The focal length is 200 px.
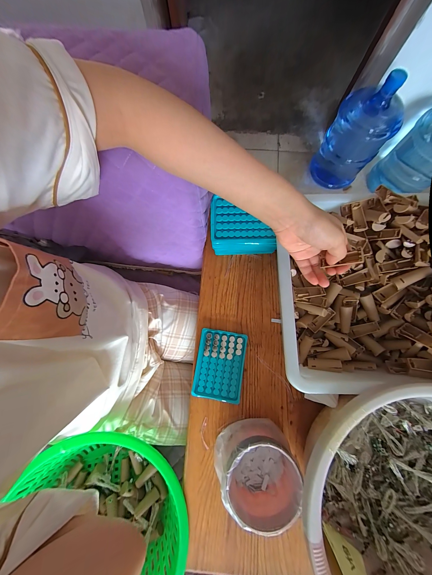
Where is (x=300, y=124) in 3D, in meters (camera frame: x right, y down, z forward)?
(0.456, -0.885, 1.094)

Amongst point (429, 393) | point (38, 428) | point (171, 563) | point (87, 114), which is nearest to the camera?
point (87, 114)

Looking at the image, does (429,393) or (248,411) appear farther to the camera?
(248,411)

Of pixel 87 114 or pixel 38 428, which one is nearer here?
pixel 87 114

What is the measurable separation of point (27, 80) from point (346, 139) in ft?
3.758

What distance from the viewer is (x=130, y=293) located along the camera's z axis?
44.3cm

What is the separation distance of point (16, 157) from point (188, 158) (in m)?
0.142

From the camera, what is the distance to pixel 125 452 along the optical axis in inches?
17.75

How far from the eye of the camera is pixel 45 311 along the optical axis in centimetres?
20.3

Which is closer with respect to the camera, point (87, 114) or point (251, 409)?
point (87, 114)

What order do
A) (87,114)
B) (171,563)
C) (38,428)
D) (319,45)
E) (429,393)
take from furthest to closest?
(319,45)
(171,563)
(429,393)
(38,428)
(87,114)

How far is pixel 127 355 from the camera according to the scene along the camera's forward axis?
392 mm

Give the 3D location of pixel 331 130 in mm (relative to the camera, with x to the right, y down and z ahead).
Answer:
(503, -686, 879)

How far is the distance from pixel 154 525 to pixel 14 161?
0.619 metres

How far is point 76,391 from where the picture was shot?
0.286 metres

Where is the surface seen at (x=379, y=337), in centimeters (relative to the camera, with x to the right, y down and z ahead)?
(28.3, 8.6, 34.8)

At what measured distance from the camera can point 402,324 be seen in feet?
1.056

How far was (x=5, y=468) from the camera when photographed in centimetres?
18.9

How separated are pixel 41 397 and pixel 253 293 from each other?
14.60 inches

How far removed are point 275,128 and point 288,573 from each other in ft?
5.232

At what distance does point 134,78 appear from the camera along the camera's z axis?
19.3 cm

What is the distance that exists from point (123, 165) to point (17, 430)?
1.056 feet

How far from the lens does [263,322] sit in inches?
17.06
